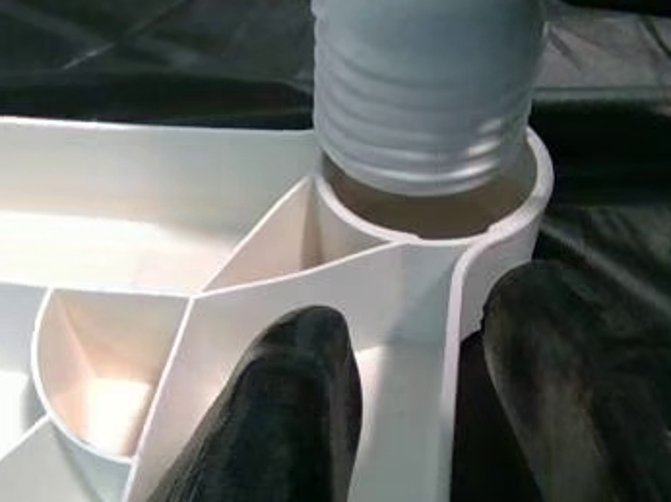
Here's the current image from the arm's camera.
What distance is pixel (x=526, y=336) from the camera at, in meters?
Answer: about 0.087 m
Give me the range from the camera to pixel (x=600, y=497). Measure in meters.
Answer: about 0.066 m
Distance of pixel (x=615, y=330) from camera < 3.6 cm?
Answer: no
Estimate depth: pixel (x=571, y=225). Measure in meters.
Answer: about 0.204 m
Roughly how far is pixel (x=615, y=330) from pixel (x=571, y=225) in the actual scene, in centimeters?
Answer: about 13.3 cm
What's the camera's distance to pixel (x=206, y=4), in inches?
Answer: about 11.2 in
